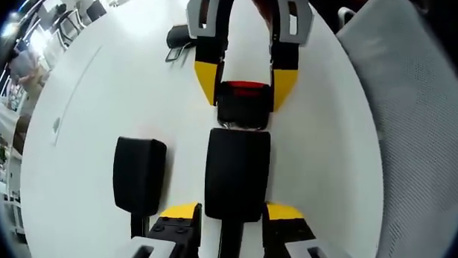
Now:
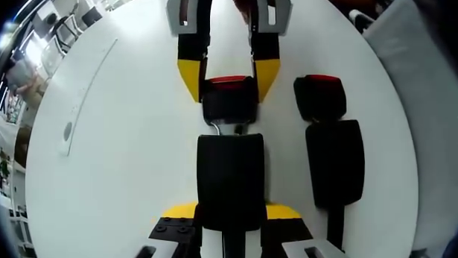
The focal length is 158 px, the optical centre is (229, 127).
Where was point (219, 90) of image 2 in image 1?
moved
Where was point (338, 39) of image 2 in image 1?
hidden
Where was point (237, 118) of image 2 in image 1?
moved
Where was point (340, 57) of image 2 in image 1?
hidden
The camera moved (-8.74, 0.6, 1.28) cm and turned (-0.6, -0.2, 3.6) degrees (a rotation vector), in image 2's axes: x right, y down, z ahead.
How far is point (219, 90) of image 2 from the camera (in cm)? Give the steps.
In image 1: it moved, so can't triangulate
Depth ≈ 13.9 cm
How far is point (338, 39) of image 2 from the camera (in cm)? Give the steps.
In image 1: hidden, so can't triangulate
Depth ≈ 19.1 cm
